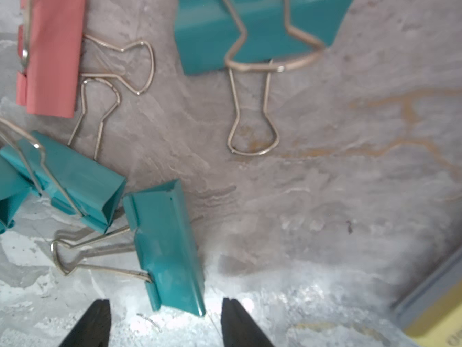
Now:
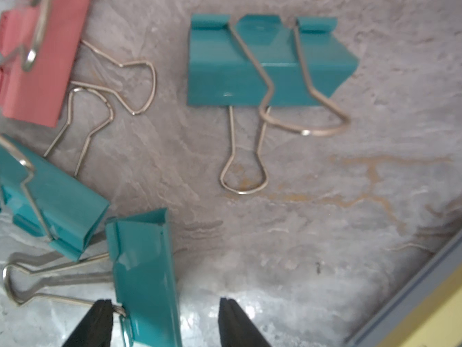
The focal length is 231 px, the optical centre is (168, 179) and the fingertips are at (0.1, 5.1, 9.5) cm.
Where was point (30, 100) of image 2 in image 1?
[47, 95]
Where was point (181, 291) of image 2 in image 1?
[203, 258]
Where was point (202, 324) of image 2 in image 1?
[227, 289]
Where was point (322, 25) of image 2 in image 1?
out of view
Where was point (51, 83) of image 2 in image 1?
[62, 78]
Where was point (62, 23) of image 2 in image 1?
[64, 22]
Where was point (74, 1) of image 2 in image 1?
[72, 0]
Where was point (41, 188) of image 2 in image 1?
[62, 170]
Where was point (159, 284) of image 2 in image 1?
[177, 250]
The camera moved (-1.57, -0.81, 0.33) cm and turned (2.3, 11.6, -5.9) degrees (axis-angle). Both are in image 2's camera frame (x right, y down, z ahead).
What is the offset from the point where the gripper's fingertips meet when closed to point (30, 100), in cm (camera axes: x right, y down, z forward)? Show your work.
Same point in image 1: (47, 95)
Lens distortion: small
Without the rotation = (47, 95) rotated by (-2.3, -11.6, 5.9) degrees = (-7, 79)
Shift in x = -7 - 30 = -37 px
Pixels from centre = -7 - 168 = -175 px
Depth = (focal length * move right - pixels from centre * move ahead) / shift = (231 * (-1.57) - (-175) * 0.33) / (-37) = (-362.67 - (-57.75)) / (-37) = -304.92 / (-37) = 8.2 cm
Right of the camera ≈ -4.9 cm
Down from the camera ≈ -2.6 cm
From the fingertips = (right, down, depth) - fingertips = (-4.9, -2.6, 8.2) - (0.1, 5.1, 9.5) = (-5.0, -7.7, -1.3) cm
Between the fingers? no
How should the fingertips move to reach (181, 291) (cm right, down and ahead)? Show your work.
Same point in image 1: (203, 258)
Lens distortion: small
Without the rotation = (203, 258) rotated by (-2.3, -11.6, 5.9) degrees = (147, 269)
Shift in x = 147 - 181 = -34 px
Pixels from centre = 147 - 168 = -21 px
Depth = (focal length * move right - pixels from centre * move ahead) / shift = (231 * (-1.57) - (-21) * 0.33) / (-34) = (-362.67 - (-6.93)) / (-34) = -355.74 / (-34) = 10.5 cm
Right of the camera ≈ 0.6 cm
Down from the camera ≈ 4.8 cm
From the fingertips = (right, down, depth) - fingertips = (0.6, 4.8, 10.5) - (0.1, 5.1, 9.5) = (0.5, -0.3, 1.0) cm
Between the fingers? maybe
